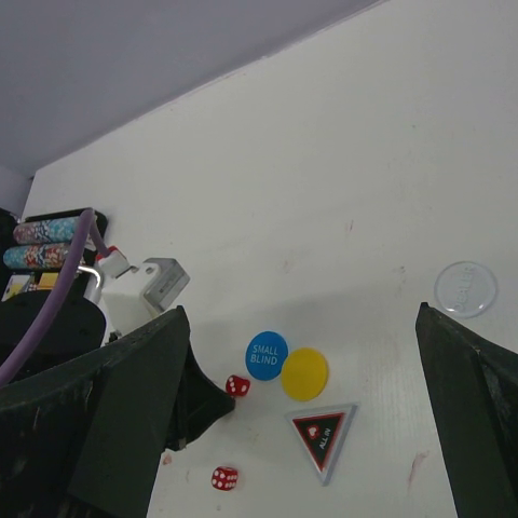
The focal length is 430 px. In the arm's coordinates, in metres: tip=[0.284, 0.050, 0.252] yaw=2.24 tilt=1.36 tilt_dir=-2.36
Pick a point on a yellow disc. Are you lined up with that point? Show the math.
Yellow disc: pixel (305, 367)
Where the gripper would land if lowered straight down: (454, 400)
Offset right in the picture ≈ -0.134 m
Offset up in the picture ≈ 0.040 m
Picture right, in the arm's axes = (cos(yaw), sin(yaw)) = (cos(2.24), sin(2.24)) = (-0.620, 0.784)
Picture up, in the arm's axes = (-sin(yaw), cos(yaw)) = (-0.784, -0.620)
Move = offset right × picture right + offset up × picture up = -0.134 × (-0.620, 0.784) + 0.040 × (-0.784, -0.620) = (0.052, -0.130) m
Target = tip + move = (0.284, 0.050) + (0.052, -0.130) = (0.336, -0.080) m
Length of the move = √(0.052² + (-0.130)²) = 0.140 m
Lined up (within 0.02 m)? 0.140 ≥ 0.02, so no
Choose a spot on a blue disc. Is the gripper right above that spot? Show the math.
Blue disc: pixel (267, 351)
Where the gripper would land if lowered straight down: (454, 400)
Offset right in the picture ≈ -0.179 m
Offset up in the picture ≈ 0.062 m
Picture right, in the arm's axes = (cos(yaw), sin(yaw)) = (cos(2.24), sin(2.24)) = (-0.620, 0.784)
Picture up, in the arm's axes = (-sin(yaw), cos(yaw)) = (-0.784, -0.620)
Move = offset right × picture right + offset up × picture up = -0.179 × (-0.620, 0.784) + 0.062 × (-0.784, -0.620) = (0.062, -0.179) m
Target = tip + move = (0.284, 0.050) + (0.062, -0.179) = (0.346, -0.129) m
Length of the move = √(0.062² + (-0.179)²) = 0.189 m
Lined up (within 0.02 m)? 0.189 ≥ 0.02, so no
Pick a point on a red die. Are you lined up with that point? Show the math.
Red die: pixel (223, 479)
Where the gripper would land if lowered straight down: (454, 400)
Offset right in the picture ≈ -0.221 m
Offset up in the picture ≈ -0.057 m
Picture right, in the arm's axes = (cos(yaw), sin(yaw)) = (cos(2.24), sin(2.24)) = (-0.620, 0.784)
Picture up, in the arm's axes = (-sin(yaw), cos(yaw)) = (-0.784, -0.620)
Move = offset right × picture right + offset up × picture up = -0.221 × (-0.620, 0.784) + (-0.057) × (-0.784, -0.620) = (0.182, -0.138) m
Target = tip + move = (0.284, 0.050) + (0.182, -0.138) = (0.466, -0.088) m
Length of the move = √(0.182² + (-0.138)²) = 0.228 m
Lined up (within 0.02 m)? 0.228 ≥ 0.02, so no
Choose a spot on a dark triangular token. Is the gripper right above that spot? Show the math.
Dark triangular token: pixel (322, 428)
Where the gripper would land if lowered straight down: (454, 400)
Offset right in the picture ≈ -0.116 m
Offset up in the picture ≈ -0.016 m
Picture right, in the arm's axes = (cos(yaw), sin(yaw)) = (cos(2.24), sin(2.24)) = (-0.620, 0.784)
Picture up, in the arm's axes = (-sin(yaw), cos(yaw)) = (-0.784, -0.620)
Move = offset right × picture right + offset up × picture up = -0.116 × (-0.620, 0.784) + (-0.016) × (-0.784, -0.620) = (0.084, -0.081) m
Target = tip + move = (0.284, 0.050) + (0.084, -0.081) = (0.368, -0.031) m
Length of the move = √(0.084² + (-0.081)²) = 0.117 m
Lined up (within 0.02 m)? 0.117 ≥ 0.02, so no
